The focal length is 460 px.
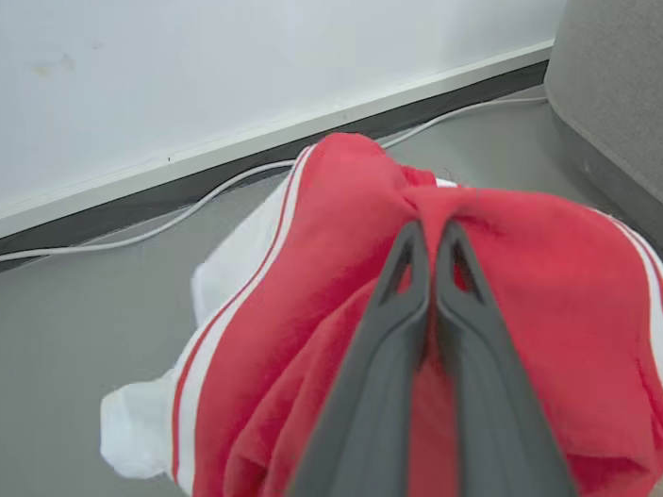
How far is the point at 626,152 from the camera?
0.375 m

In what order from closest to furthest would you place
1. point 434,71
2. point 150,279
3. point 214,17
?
1. point 214,17
2. point 150,279
3. point 434,71

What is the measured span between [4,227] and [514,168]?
1.724 ft

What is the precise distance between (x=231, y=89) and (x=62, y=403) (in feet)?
1.014

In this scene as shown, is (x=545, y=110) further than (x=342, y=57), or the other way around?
(x=545, y=110)

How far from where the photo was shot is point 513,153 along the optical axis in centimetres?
54.0

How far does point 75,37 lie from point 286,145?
21.6 cm

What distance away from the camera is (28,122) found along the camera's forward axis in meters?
0.416

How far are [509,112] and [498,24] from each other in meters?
0.117

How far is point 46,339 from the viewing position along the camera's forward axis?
0.454 metres

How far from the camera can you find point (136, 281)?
0.481m

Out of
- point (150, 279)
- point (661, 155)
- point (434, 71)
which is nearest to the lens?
point (661, 155)

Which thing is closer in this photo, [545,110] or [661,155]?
[661,155]

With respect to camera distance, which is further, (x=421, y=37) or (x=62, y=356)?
(x=421, y=37)

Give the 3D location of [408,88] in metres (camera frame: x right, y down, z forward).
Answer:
(0.092, -0.194, 0.540)

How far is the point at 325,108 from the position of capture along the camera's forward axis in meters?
0.525

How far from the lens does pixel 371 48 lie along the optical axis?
0.489 metres

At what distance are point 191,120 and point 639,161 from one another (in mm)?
426

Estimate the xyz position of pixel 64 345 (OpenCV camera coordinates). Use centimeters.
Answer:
(-23.0, 8.4, 44.8)

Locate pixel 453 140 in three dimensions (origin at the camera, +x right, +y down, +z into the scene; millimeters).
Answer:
(154, -138, 564)

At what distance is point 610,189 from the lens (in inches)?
17.22

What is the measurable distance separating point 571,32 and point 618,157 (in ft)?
0.419

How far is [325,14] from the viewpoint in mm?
442
